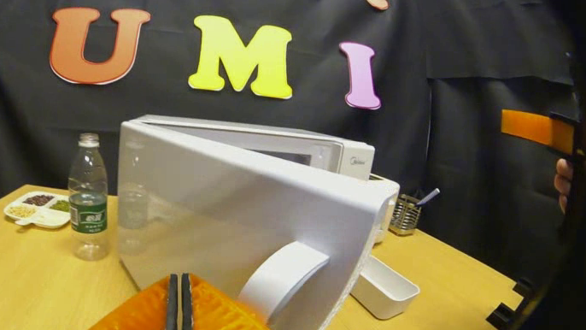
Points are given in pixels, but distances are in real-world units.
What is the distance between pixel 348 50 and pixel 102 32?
84.1 cm

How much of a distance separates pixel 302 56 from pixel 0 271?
1012 mm

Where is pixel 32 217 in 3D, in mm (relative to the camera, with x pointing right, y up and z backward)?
(-448, -118, -311)

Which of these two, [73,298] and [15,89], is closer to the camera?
[73,298]

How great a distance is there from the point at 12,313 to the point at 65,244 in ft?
0.629

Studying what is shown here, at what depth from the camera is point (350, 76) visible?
0.948 m

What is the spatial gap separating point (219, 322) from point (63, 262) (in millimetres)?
346

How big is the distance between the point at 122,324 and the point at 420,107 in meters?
1.227

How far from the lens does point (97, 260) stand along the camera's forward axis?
0.994ft

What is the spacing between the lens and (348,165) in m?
0.443

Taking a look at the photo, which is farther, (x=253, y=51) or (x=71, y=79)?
(x=253, y=51)

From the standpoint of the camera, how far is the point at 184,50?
2.318ft

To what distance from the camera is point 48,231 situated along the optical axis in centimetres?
31.4

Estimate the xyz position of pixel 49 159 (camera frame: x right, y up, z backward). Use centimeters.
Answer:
(-66.7, 1.4, -53.9)

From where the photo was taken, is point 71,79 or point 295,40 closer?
point 71,79

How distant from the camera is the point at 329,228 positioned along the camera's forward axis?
13.0 cm

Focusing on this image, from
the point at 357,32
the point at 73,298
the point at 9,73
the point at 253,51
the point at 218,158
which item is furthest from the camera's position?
the point at 357,32

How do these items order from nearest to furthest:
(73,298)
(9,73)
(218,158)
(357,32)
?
(218,158)
(73,298)
(9,73)
(357,32)

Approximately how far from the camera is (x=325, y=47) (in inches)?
35.85

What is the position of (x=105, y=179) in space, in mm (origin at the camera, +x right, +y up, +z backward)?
(-258, -25, -315)

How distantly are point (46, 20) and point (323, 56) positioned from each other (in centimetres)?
92.6

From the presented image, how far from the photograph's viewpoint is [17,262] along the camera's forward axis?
0.209 meters

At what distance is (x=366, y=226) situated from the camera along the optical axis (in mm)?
121
